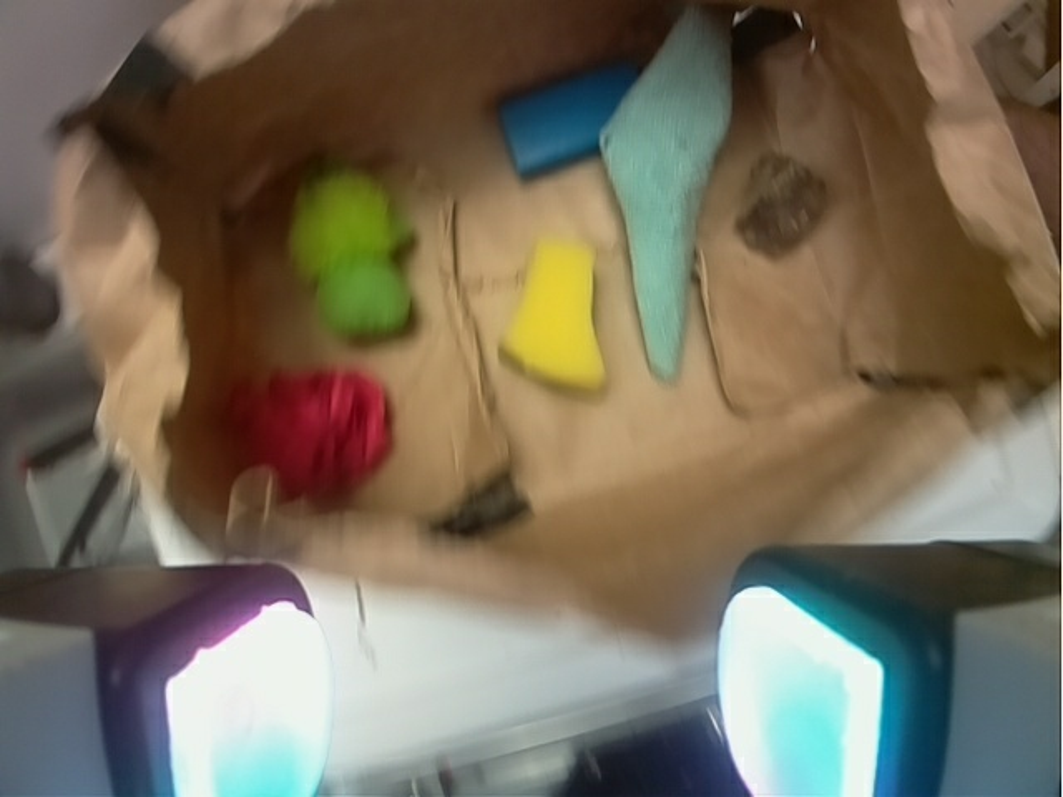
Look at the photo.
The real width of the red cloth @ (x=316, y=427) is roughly 60 mm.
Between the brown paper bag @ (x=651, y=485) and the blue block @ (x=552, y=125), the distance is 165 mm.
